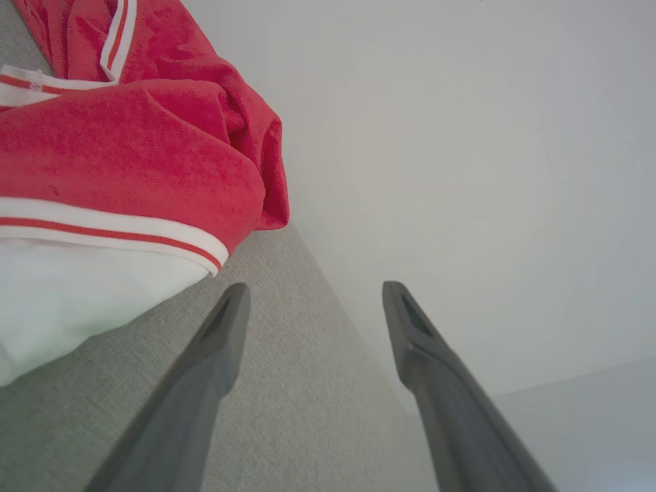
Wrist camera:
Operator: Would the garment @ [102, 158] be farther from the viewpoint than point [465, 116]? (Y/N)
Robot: N.
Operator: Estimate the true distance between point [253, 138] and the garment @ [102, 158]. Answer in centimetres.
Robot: 10.6 centimetres
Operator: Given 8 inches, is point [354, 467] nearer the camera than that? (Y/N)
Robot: N.
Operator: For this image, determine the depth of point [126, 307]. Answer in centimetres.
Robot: Looks like 13.6 centimetres.
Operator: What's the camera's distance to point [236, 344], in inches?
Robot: Close to 3.4 inches.
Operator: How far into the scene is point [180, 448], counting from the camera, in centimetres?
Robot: About 5.8 centimetres from the camera.
